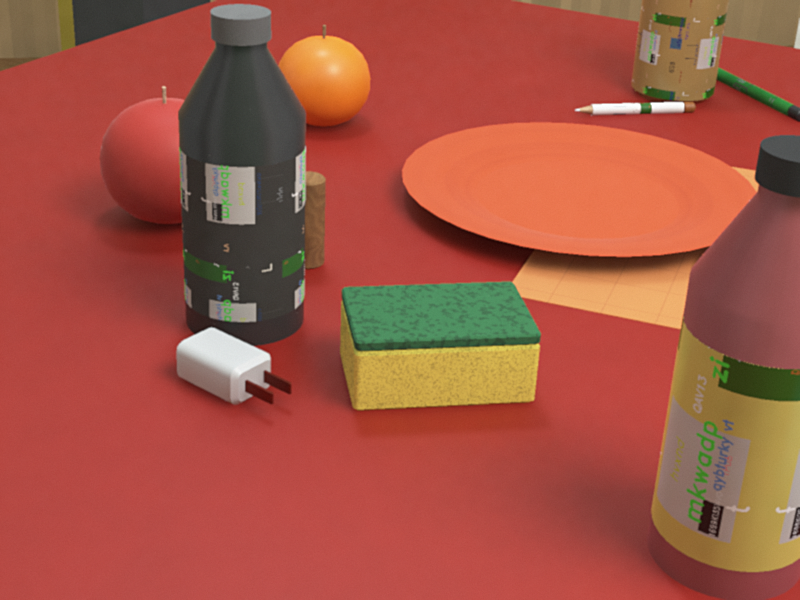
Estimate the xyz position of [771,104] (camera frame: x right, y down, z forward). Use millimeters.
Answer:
(315, -166, 1083)

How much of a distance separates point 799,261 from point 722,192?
43.1 cm

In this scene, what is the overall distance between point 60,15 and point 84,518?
3.231 m

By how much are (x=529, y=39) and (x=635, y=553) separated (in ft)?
2.632

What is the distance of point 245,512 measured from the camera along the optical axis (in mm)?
552

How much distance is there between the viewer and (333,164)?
928mm

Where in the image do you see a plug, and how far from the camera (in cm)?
[228,367], 62.1 cm

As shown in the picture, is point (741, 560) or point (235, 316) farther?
point (235, 316)

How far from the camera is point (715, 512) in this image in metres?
0.499

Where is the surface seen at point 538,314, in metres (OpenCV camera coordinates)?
(0.079, 0.008, 0.730)

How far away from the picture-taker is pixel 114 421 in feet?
2.007

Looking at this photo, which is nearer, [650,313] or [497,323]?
[497,323]

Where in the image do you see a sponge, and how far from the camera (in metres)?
(438, 345), 0.617 metres

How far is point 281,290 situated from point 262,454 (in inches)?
4.48

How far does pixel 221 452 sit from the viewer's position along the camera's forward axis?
1.943ft

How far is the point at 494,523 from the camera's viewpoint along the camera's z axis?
0.553m

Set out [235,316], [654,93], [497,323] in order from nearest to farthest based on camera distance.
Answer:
[497,323] → [235,316] → [654,93]

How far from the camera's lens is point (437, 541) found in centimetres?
54.0

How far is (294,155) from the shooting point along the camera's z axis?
65.0 cm
